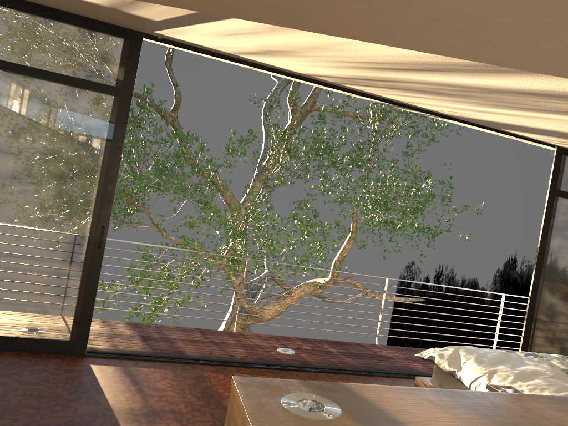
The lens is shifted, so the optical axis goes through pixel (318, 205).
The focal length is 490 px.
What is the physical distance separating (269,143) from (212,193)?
6309 mm

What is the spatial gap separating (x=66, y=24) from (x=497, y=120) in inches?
133

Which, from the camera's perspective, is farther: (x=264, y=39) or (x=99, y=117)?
(x=99, y=117)

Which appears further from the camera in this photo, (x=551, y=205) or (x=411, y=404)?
(x=551, y=205)

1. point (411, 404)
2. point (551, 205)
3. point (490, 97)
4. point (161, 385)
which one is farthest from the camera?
point (551, 205)

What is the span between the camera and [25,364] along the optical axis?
337 cm

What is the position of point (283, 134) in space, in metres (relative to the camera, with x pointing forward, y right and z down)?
(8.07, -0.58, -1.17)

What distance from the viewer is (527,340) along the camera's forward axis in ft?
16.4

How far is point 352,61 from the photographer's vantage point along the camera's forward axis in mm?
2768

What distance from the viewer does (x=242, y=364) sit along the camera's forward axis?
13.5 ft

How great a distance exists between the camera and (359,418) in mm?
1103

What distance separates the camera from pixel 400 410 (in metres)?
1.19

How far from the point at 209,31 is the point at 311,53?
2.04 feet

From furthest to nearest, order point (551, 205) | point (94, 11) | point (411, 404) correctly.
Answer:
point (551, 205) > point (94, 11) > point (411, 404)

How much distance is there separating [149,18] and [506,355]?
3.38 meters

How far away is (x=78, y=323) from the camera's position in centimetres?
368

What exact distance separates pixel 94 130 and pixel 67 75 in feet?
1.40

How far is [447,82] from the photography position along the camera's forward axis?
2.70 m

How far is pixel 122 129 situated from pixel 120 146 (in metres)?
0.13

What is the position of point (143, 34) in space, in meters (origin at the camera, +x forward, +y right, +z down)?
(3.71, -1.32, -1.30)

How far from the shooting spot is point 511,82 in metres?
2.28

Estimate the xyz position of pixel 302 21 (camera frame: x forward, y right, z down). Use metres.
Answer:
(2.12, -0.07, -0.80)
